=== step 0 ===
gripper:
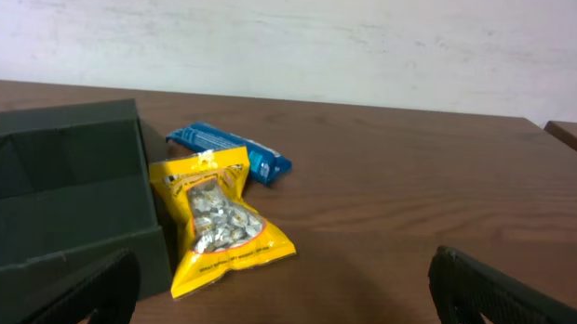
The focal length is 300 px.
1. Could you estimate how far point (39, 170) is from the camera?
32.3 cm
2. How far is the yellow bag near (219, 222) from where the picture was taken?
28.0 cm
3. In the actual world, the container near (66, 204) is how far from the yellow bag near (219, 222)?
18.7 cm
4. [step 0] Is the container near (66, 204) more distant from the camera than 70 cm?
no
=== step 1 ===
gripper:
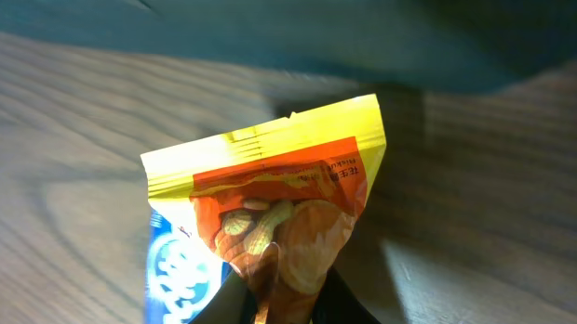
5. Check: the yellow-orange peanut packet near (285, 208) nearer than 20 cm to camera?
yes
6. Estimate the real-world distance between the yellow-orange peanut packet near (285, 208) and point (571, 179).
8.4 cm
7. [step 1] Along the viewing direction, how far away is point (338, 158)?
7.9 cm
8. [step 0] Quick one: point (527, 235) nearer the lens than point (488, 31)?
yes
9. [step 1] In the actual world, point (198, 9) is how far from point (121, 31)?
4.6 cm
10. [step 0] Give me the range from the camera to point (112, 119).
32.9 cm
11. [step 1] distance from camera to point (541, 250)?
9.2 cm
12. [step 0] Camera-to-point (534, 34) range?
54.8 cm
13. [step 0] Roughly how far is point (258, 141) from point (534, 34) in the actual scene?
53.3 cm
